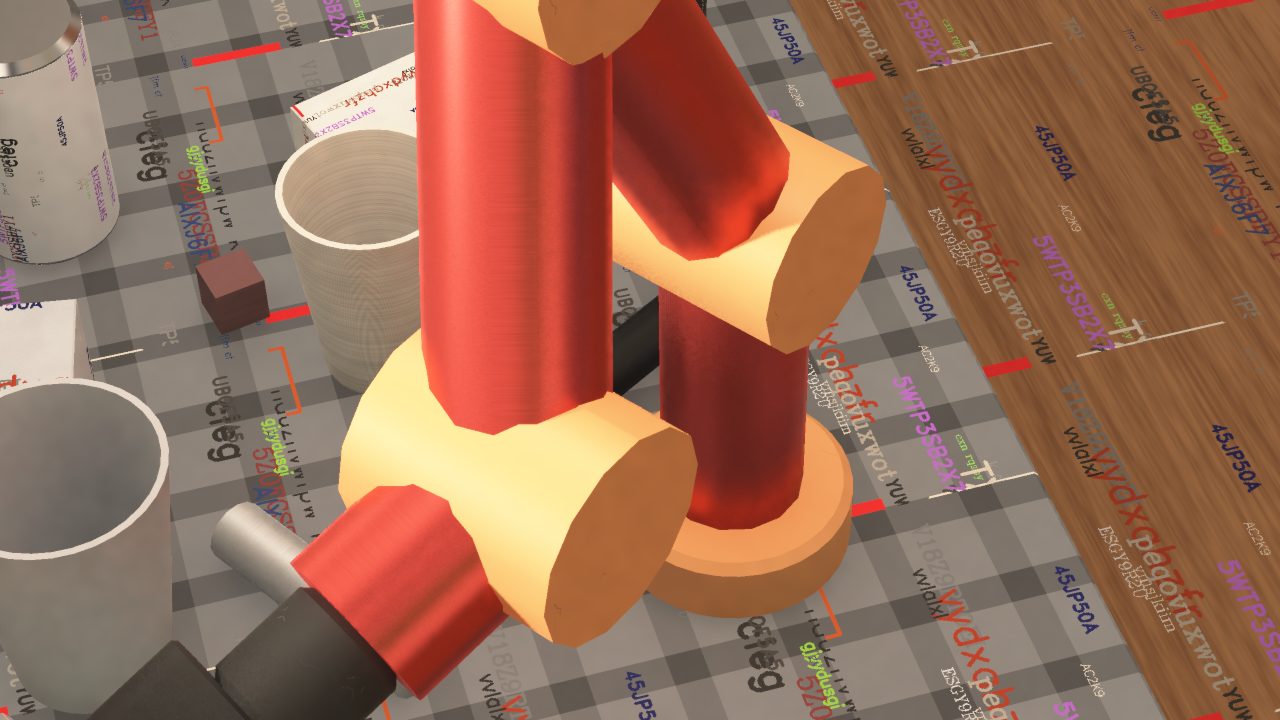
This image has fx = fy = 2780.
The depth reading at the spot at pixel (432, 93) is 81.7 centimetres.
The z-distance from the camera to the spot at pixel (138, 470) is 109.6 centimetres.
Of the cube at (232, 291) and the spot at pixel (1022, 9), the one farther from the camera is the spot at pixel (1022, 9).
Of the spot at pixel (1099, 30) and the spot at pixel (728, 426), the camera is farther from the spot at pixel (1099, 30).
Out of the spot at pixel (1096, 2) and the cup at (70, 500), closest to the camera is the cup at (70, 500).
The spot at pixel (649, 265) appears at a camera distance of 102.9 centimetres.
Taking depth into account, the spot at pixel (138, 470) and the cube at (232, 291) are 16.4 centimetres apart.
